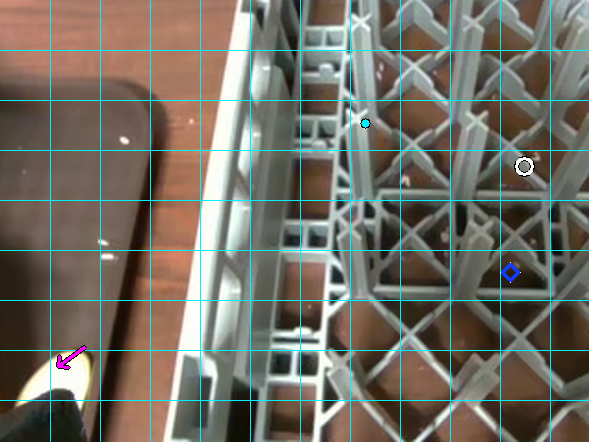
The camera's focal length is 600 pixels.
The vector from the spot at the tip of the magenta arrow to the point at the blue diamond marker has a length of 24.0 cm.
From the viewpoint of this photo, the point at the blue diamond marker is 30.2 cm away.
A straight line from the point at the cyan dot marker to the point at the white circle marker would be 9.1 cm long.
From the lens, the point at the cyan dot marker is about 30.8 cm away.
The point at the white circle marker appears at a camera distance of 31.6 cm.
